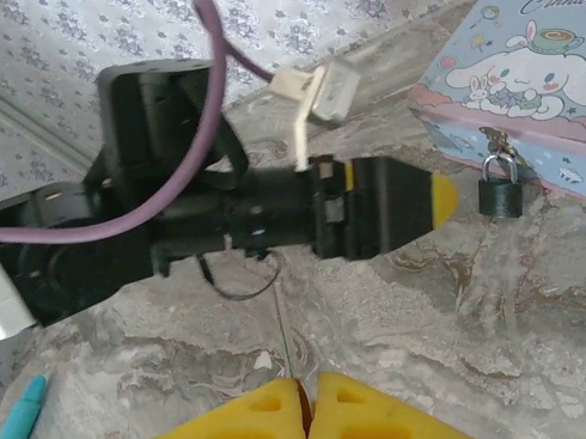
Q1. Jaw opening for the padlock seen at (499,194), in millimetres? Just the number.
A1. 30

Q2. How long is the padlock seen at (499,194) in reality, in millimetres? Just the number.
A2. 50

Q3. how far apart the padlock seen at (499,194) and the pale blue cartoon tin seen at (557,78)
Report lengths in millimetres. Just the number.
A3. 89

